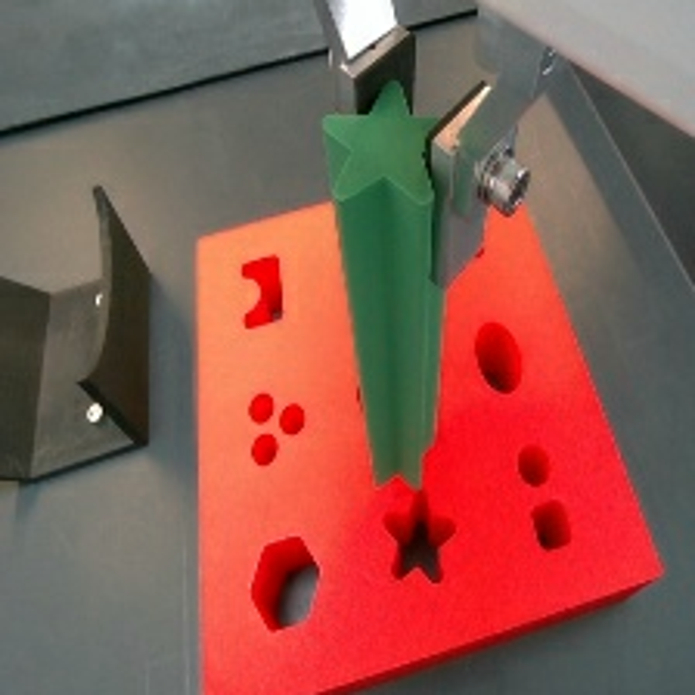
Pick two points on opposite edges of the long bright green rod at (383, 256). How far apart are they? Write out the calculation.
True span ≈ 14.9 cm
Opposite edges: (378, 95), (392, 476)
Apparent span = sqrt((392 - 378)^2 + (476 - 95)^2) = 381 px
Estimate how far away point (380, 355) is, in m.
0.176
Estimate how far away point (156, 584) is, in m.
0.296
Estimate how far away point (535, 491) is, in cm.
26.0
